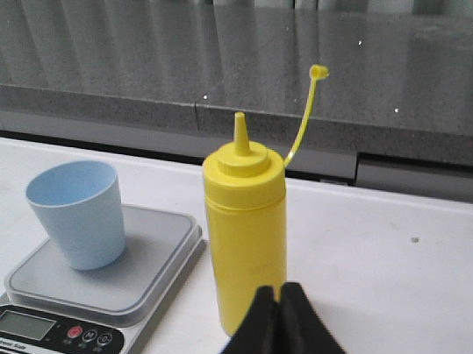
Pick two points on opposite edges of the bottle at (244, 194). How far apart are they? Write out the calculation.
Physical span ~ 6.2 cm
Opposite edges: (204, 186), (285, 202)
Span in pixels = sqrt((285 - 204)**2 + (202 - 186)**2) = 83 px
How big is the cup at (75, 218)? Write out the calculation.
Physical span ~ 10.0 cm
Opposite edges: (68, 163), (82, 269)
Span in pixels = sqrt((82 - 68)**2 + (269 - 163)**2) = 107 px
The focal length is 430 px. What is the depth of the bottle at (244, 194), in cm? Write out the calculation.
Depth = focal length * physical span / span in pixels = 430 * 6.2 / 83 = 32.1 cm
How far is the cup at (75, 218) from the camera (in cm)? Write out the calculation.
Depth = focal length * physical span / span in pixels = 430 * 10.0 / 107 = 40.2 cm
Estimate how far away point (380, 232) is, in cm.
50.7
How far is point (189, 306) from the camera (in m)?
0.418
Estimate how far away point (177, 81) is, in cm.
66.3
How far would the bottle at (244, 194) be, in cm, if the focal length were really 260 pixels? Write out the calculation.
Depth = focal length * physical span / span in pixels = 260 * 6.2 / 83 = 19.4 cm
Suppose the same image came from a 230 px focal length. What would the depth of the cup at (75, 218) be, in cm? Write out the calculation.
Depth = focal length * physical span / span in pixels = 230 * 10.0 / 107 = 21.5 cm
